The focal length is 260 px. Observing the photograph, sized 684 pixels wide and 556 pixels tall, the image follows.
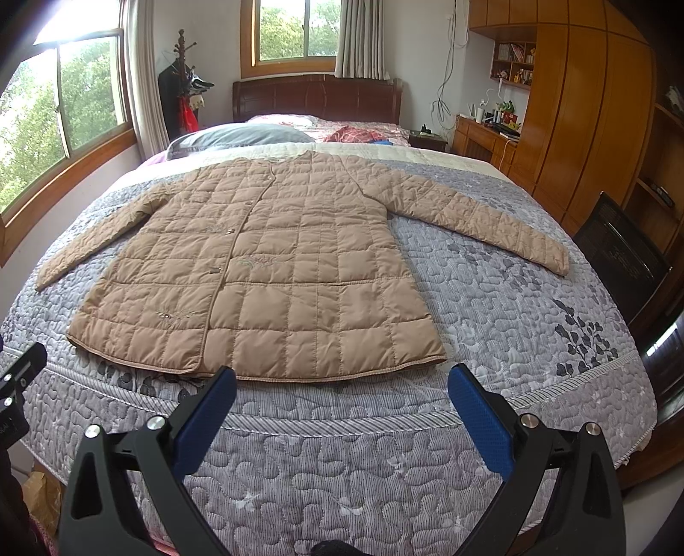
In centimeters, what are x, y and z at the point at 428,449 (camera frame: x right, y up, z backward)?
(8.0, -14.5, -20.2)

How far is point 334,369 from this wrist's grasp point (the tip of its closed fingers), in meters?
0.121

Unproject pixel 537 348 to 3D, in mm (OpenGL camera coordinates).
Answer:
(263, -76, -276)

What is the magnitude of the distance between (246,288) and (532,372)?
1.231ft

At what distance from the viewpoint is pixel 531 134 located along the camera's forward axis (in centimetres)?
138.3

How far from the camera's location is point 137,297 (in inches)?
11.40

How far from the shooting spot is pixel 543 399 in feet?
0.747

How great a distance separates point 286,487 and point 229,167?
0.692m

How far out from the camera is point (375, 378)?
253 mm

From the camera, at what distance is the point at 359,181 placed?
54.5 centimetres

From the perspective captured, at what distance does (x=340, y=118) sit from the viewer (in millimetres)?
2376

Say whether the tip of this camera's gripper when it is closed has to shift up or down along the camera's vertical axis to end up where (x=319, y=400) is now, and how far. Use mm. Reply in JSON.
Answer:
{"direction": "down", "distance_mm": 65}

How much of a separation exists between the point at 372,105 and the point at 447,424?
2.972 m

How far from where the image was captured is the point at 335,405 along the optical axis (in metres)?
0.232

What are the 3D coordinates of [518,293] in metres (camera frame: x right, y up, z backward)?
(0.275, -0.001, -0.344)

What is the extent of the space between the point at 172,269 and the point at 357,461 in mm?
346

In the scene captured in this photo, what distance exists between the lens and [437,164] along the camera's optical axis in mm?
699

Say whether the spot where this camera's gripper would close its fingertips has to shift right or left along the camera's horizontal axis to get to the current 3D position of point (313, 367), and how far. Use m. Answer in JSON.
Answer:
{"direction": "left", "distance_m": 0.028}

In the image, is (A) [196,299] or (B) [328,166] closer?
(A) [196,299]

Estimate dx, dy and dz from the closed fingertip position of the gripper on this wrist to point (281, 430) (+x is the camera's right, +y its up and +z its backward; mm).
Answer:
(-56, -89, -82)

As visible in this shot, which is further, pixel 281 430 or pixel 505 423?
pixel 281 430

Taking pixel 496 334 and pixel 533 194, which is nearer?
pixel 496 334

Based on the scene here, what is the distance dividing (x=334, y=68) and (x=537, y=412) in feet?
10.043

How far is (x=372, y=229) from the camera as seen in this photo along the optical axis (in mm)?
415

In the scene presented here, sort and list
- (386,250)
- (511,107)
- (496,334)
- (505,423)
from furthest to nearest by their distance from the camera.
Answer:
(511,107)
(386,250)
(496,334)
(505,423)

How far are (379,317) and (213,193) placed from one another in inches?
18.12

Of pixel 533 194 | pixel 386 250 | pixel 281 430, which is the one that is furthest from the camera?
pixel 533 194
